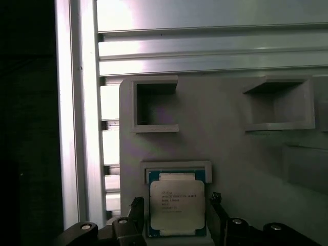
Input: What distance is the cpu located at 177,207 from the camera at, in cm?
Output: 15.7cm
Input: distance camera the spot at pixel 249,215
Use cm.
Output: 17.5cm
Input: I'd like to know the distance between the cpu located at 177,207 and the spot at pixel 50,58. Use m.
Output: 1.104m
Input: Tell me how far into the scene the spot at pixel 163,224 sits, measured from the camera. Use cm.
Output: 15.8cm
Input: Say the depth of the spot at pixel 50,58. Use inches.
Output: 39.7in
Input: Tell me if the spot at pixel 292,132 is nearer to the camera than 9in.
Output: yes
